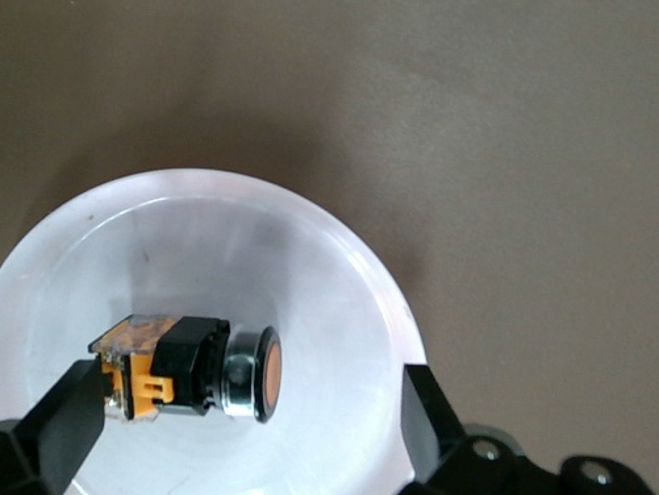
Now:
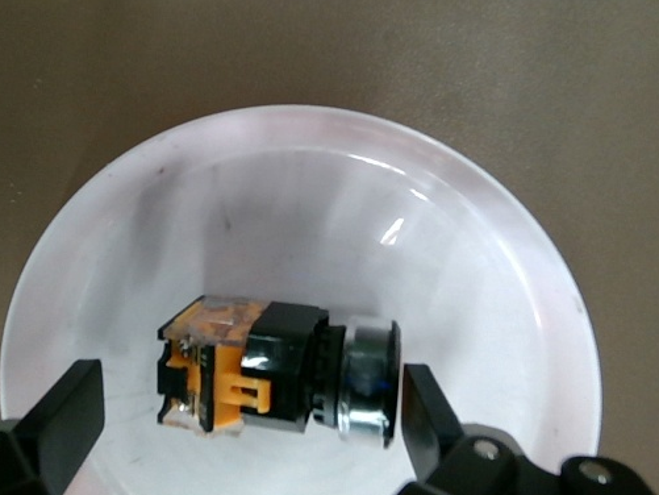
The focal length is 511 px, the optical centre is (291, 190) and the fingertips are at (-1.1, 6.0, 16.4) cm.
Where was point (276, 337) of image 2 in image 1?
[176, 345]
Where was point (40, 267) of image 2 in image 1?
out of view
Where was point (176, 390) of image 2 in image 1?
[106, 390]
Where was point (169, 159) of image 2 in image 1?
[96, 209]
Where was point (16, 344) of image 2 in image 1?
out of view
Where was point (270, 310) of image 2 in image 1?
[179, 323]
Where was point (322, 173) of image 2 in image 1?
[218, 215]
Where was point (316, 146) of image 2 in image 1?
[211, 195]
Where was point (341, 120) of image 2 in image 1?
[228, 178]
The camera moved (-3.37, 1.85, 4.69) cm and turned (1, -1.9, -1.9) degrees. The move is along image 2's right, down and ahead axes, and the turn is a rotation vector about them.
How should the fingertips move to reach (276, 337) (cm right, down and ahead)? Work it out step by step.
Same point in image 1: (176, 345)
Lens distortion: small
With the camera's turn undone = (176, 345) rotated by (-1, 1.9, 1.9) degrees = (188, 350)
Disparity in x = 188 − 276 = -88 px
Pixels from centre = 188 − 291 = -103 px
Depth = (focal length × move right − pixels from centre × move ahead) ÷ disparity = (511 × (-3.37) − (-103) × 4.69) ÷ (-88) = (-1722.07 − (-483.07)) ÷ (-88) = -1239 ÷ (-88) = 14.1 cm
Right of the camera = (x − centre x) × depth ÷ focal length = (276 − 291) × 14.1 ÷ 511 = -0.4 cm
Down from the camera = (y − centre y) × depth ÷ focal length = (337 − 190) × 14.1 ÷ 511 = 4.1 cm
Offset = (right, down, depth) − fingertips = (-0.4, 4.1, 14.1) − (-1.1, 6.0, 16.4) = (0.7, -1.9, -2.3) cm
Would the fingertips close on that exact spot? no
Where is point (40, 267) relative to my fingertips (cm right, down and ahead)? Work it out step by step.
Same point in image 1: out of view, so can't triangulate
Estimated depth ≈ 16.3 cm
Right of the camera = (x − centre x) × depth ÷ focal length = (40 − 291) × 16.3 ÷ 511 = -8.0 cm
Down from the camera = (y − centre y) × depth ÷ focal length = (267 − 190) × 16.3 ÷ 511 = 2.5 cm
Offset = (right, down, depth) − fingertips = (-8.0, 2.5, 16.3) − (-1.1, 6.0, 16.4) = (-6.9, -3.5, -0.1) cm
Would the fingertips close on that exact spot? no
